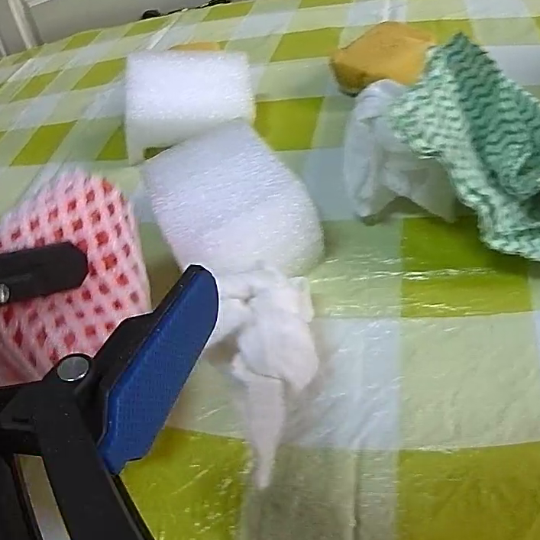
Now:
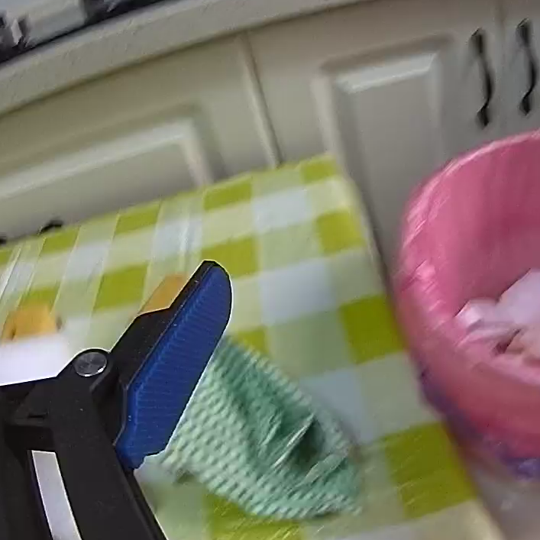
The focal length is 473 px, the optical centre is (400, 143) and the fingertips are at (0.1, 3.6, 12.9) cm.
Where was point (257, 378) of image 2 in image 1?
[510, 99]
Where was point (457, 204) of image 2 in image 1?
out of view
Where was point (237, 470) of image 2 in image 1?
[485, 185]
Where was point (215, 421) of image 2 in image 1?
[455, 130]
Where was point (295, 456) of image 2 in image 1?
out of view
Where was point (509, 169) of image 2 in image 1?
out of view
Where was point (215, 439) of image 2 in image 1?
[458, 149]
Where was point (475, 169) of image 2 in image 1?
out of view
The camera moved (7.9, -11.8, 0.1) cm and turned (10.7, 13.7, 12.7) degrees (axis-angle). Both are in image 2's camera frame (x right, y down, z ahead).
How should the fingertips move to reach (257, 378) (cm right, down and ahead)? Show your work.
Match in image 1: (510, 99)
Lens distortion: too large to triangulate
Depth by eye ≈ 23.8 cm
Right of the camera ≈ -8.2 cm
Down from the camera ≈ 13.5 cm
From the fingertips = (right, down, depth) − fingertips = (-8.2, 13.5, 23.8) − (0.1, 3.6, 12.9) = (-8.3, 9.9, 10.9) cm
Would the fingertips close on that exact spot? no
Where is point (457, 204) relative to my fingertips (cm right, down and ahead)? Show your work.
Match in image 1: out of view, so can't triangulate
Depth by eye ≈ 35.6 cm
Right of the camera = (x − centre x) × depth / focal length = (457 − 400) × 35.6 / 473 = 4.3 cm
Down from the camera = (y − centre y) × depth / focal length = (204 − 143) × 35.6 / 473 = 4.6 cm
From the fingertips = (right, down, depth) − fingertips = (4.3, 4.6, 35.6) − (0.1, 3.6, 12.9) = (4.2, 1.0, 22.7) cm
Would the fingertips close on that exact spot? no
